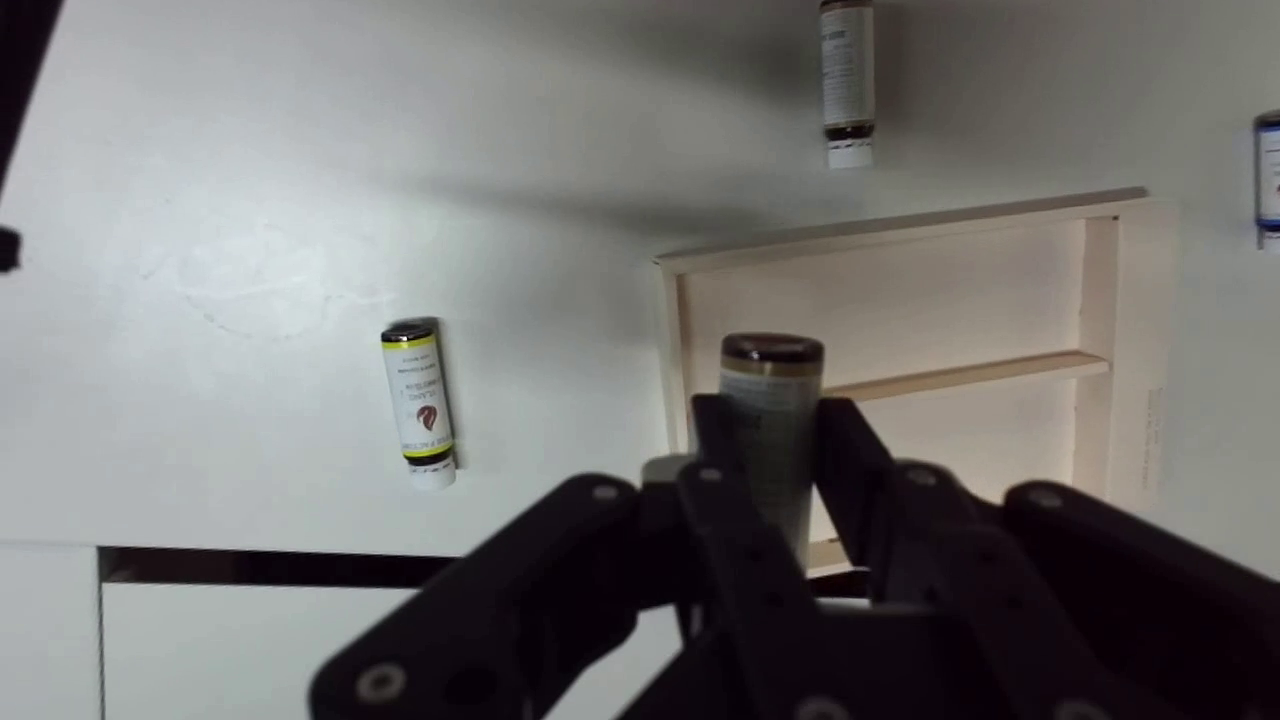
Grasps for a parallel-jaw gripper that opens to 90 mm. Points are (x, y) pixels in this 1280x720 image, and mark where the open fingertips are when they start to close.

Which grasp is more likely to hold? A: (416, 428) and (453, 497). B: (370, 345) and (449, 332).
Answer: B

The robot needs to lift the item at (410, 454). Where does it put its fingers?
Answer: [[374, 412], [469, 397]]

